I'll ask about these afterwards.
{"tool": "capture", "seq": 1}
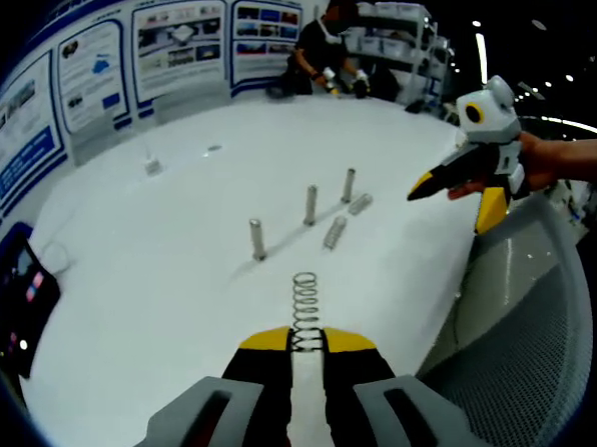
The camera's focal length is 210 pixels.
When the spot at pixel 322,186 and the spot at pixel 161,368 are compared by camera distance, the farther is the spot at pixel 322,186.
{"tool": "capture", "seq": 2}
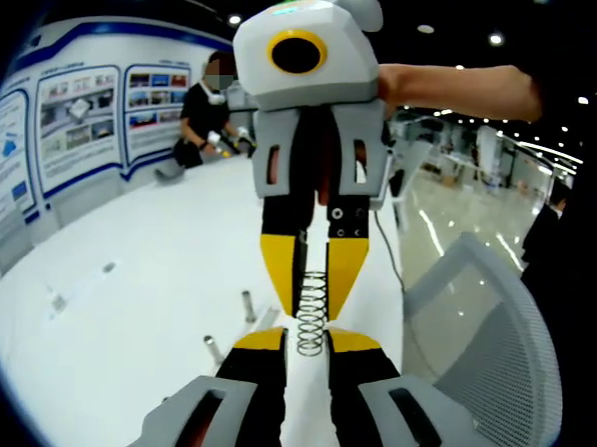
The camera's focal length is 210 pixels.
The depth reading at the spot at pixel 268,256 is 11.1 centimetres.
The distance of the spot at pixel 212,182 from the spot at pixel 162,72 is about 197.5 centimetres.
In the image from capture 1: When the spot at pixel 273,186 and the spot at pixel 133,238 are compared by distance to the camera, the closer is the spot at pixel 133,238.
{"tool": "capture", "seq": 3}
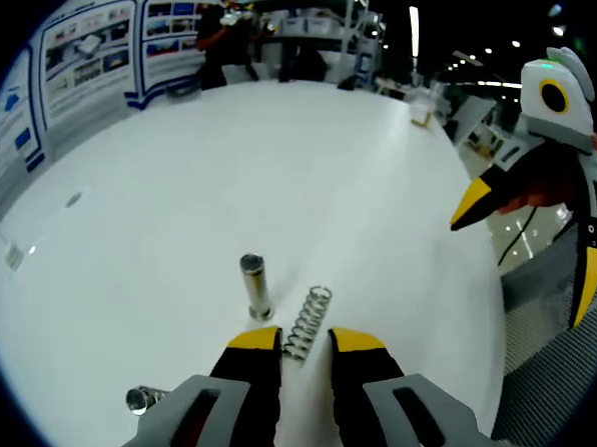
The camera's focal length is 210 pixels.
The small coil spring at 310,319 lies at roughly 13.0 centimetres from the camera.
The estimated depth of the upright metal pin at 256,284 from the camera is 9.8 centimetres.
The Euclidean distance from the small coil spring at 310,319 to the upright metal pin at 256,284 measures 5.4 centimetres.
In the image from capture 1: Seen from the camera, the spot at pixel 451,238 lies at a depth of 28.4 centimetres.
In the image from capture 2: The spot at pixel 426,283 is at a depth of 29.9 centimetres.
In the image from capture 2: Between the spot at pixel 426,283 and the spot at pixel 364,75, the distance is 33.0 centimetres.
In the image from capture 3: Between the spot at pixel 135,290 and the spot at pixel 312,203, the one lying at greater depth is the spot at pixel 312,203.
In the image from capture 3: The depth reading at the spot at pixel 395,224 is 20.8 centimetres.
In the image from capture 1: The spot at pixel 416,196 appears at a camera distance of 24.6 centimetres.
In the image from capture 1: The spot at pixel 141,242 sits 26.0 centimetres from the camera.
